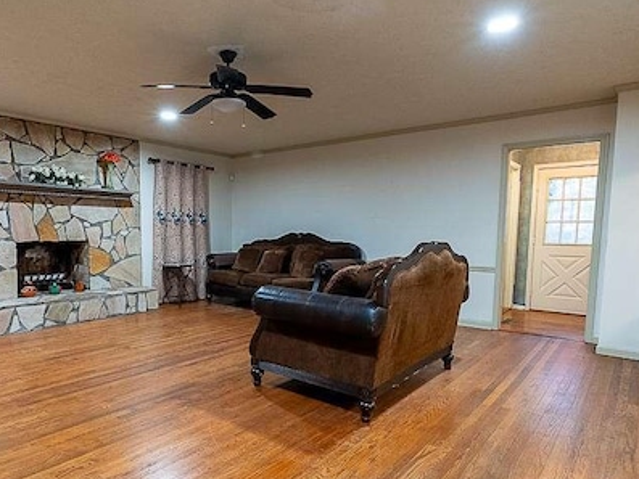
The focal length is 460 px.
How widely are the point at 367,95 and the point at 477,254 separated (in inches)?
95.3

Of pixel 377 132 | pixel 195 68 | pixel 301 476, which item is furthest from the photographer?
pixel 377 132

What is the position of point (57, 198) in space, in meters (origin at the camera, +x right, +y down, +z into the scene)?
(-3.41, -0.53, 5.59)

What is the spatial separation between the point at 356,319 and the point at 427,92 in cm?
279

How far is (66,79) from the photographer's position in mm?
3928

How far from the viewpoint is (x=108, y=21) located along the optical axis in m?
2.88

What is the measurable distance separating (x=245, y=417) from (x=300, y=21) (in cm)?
253

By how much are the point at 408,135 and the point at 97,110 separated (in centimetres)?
387

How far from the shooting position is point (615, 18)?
3.18m

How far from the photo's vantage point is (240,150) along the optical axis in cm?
767

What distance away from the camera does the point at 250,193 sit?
800 cm

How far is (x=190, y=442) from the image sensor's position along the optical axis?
7.72ft

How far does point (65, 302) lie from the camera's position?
5.16m

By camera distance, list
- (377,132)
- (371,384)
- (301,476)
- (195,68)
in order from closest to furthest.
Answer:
(301,476) < (371,384) < (195,68) < (377,132)

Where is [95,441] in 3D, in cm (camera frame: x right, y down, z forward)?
(-123, 111, 230)

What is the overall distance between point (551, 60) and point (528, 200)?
376 centimetres

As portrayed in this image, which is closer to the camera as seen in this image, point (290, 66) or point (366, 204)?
point (290, 66)

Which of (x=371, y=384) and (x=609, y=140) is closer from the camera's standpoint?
(x=371, y=384)

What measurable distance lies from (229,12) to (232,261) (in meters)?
4.90

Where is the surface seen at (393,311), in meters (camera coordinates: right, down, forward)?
(0.44, 0.45, 2.86)

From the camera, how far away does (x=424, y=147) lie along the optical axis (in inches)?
243

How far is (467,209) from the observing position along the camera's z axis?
585cm

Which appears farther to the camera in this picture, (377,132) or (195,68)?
(377,132)
